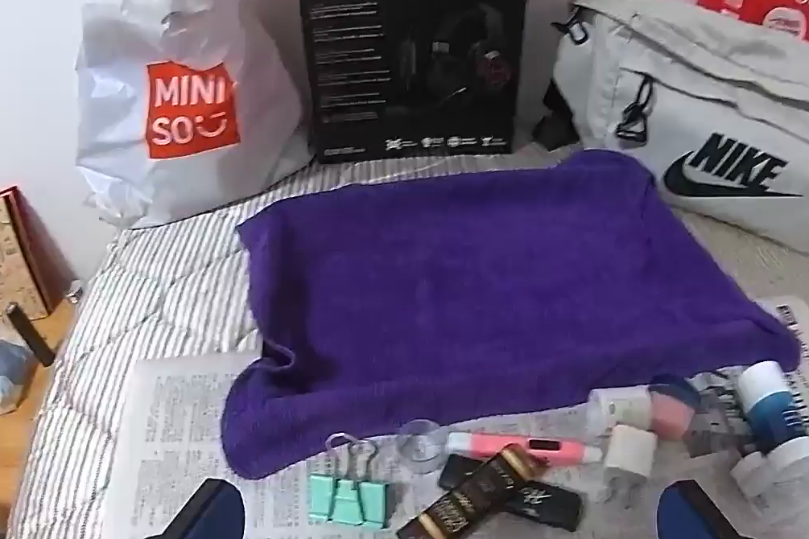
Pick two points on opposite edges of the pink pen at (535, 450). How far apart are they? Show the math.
Real size ≈ 8.9 cm
Edge pixels: (446, 442), (602, 456)
Apparent size = √((602 - 446)² + (456 - 442)²) = 157 px
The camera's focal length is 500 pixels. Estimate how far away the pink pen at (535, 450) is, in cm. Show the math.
Distance from the camera = focal length × real size / apparent size = 500 × 8.9 / 157 = 28.3 cm
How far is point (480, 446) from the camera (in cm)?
27.0
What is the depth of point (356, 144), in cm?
47.8
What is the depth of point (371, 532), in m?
0.250
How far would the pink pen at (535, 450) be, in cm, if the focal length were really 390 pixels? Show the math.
Distance from the camera = focal length × real size / apparent size = 390 × 8.9 / 157 = 22.1 cm
